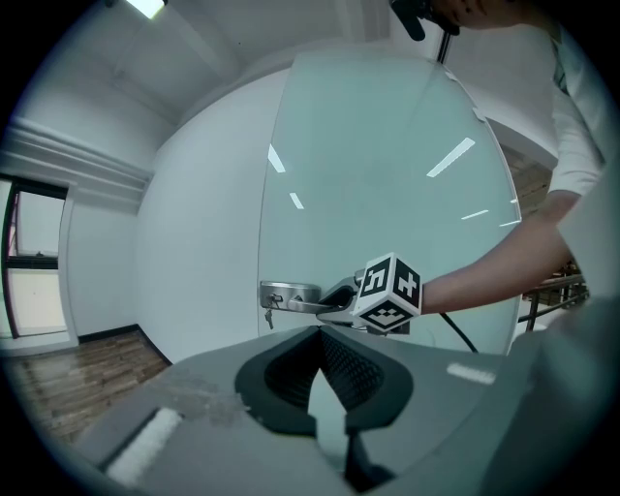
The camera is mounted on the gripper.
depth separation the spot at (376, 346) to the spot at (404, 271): 11.7 centimetres.
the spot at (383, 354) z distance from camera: 6.0 centimetres.
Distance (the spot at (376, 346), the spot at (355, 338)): 1.3 centimetres.
